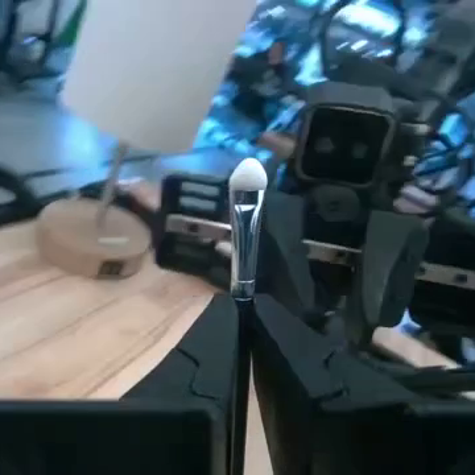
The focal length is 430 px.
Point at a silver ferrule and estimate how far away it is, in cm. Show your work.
Position in the image: (246, 199)
Endpoints: (246, 191), (246, 298)
Size in pixels = 298 - 191 = 107 px
True size: about 2.6 cm
Distance = focal length * true size / size in pixels = 430 * 2.6 / 107 = 10.4 cm
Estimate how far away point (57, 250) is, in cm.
49.5
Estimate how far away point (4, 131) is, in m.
2.976
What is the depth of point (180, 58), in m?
0.402
